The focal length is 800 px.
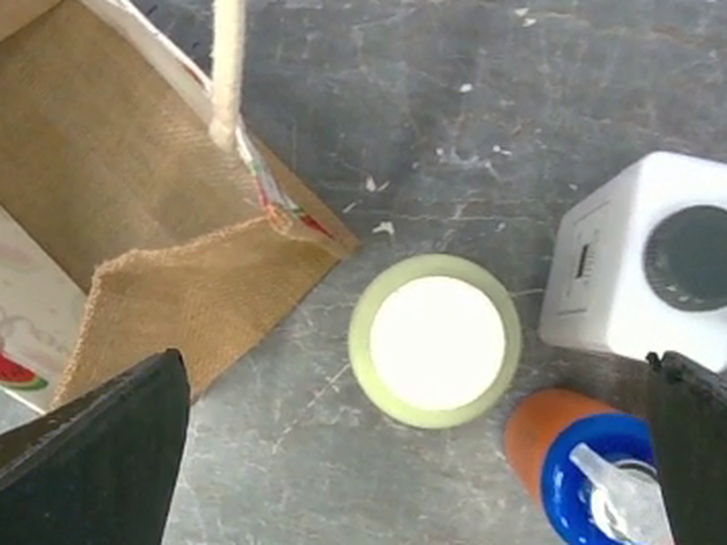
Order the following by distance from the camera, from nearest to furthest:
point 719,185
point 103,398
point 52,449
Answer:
point 52,449, point 103,398, point 719,185

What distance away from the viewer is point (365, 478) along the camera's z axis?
43.3 centimetres

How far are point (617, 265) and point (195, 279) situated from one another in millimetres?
164

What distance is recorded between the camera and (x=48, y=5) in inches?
17.26

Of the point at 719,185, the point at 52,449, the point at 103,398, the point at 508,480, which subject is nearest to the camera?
the point at 52,449

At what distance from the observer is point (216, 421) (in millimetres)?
440

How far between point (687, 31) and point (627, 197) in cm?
20.8

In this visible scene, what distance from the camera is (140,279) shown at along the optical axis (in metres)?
0.300

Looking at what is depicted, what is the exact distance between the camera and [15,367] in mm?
324

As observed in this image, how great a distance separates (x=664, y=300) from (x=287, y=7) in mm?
285

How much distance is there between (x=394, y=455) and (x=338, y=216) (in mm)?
134

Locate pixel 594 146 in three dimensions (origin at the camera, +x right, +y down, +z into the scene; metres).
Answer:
(0.129, -0.070, 0.439)

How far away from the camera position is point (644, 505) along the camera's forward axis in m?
0.251

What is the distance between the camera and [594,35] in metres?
0.443

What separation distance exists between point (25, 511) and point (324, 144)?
0.370 metres

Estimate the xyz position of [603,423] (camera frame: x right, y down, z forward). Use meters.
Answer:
(0.092, 0.058, 0.299)

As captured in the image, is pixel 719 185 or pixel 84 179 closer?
pixel 719 185

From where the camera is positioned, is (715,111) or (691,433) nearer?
(691,433)

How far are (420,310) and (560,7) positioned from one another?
247mm

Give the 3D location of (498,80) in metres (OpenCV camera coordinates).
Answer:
(0.076, -0.107, 0.444)

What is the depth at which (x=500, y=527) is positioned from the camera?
427 mm

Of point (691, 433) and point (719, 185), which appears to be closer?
point (691, 433)

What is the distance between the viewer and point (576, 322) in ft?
1.082
